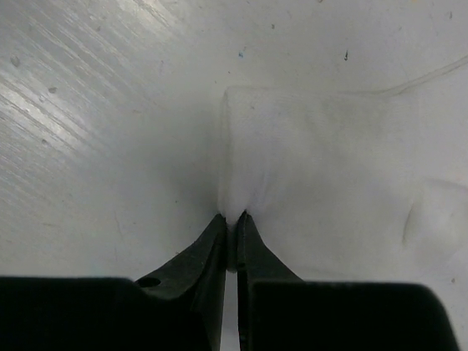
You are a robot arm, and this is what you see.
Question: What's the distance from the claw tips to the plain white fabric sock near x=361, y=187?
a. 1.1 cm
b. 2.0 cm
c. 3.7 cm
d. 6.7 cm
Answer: d

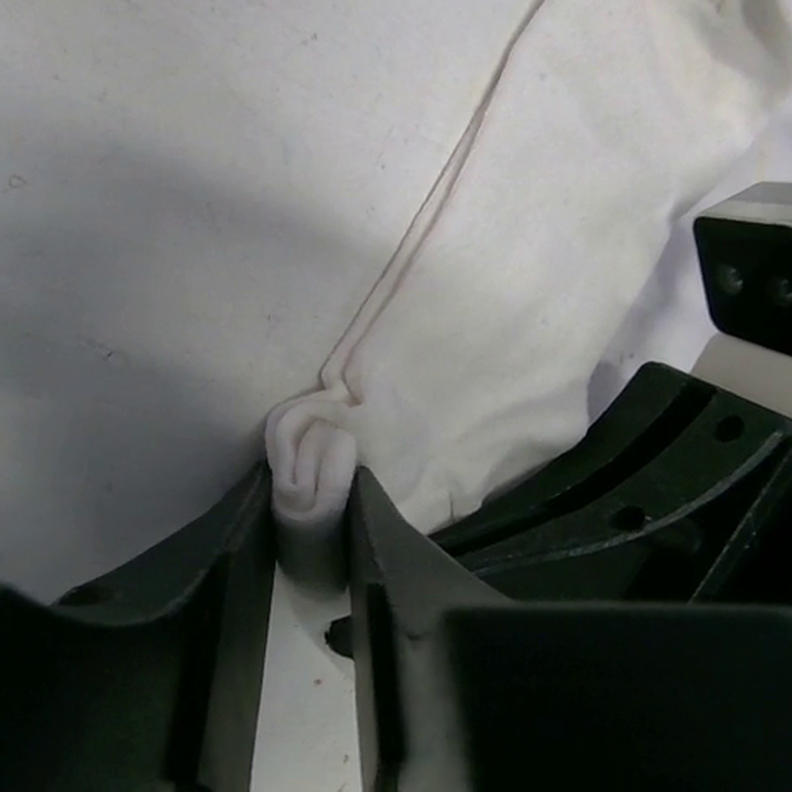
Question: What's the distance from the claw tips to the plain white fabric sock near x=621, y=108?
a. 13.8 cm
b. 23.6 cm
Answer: a

